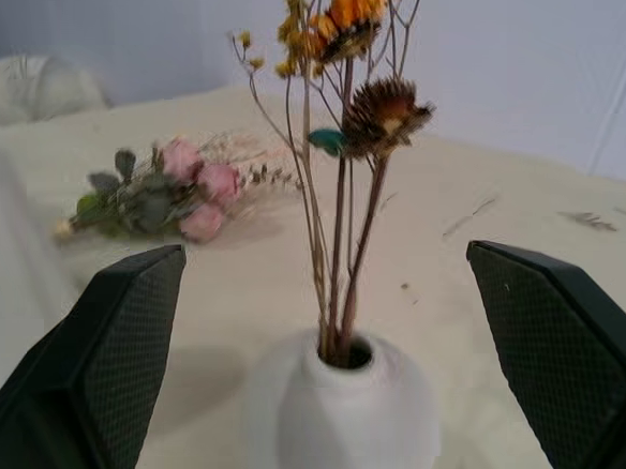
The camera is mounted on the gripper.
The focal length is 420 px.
[request] farther from camera: pixel (332, 50) or pixel (611, 99)? Answer in a sentence.
[reply] In terms of distance to the camera, between pixel (332, 50) and pixel (611, 99) the larger belongs to pixel (611, 99).
[request] Tell me the distance from the viewpoint to pixel (522, 260). Answer in a sentence.
[reply] Pixel (522, 260) has a depth from the camera of 8cm.
[request] Is pixel (582, 230) farther from the camera than pixel (331, 60), or is it the other way around? Answer in a sentence.
[reply] As for pixel (582, 230) and pixel (331, 60), the farther away is pixel (582, 230).
[request] Say the depth of pixel (361, 435). Answer in a sentence.
[reply] From the look of it, pixel (361, 435) is 14cm from the camera.
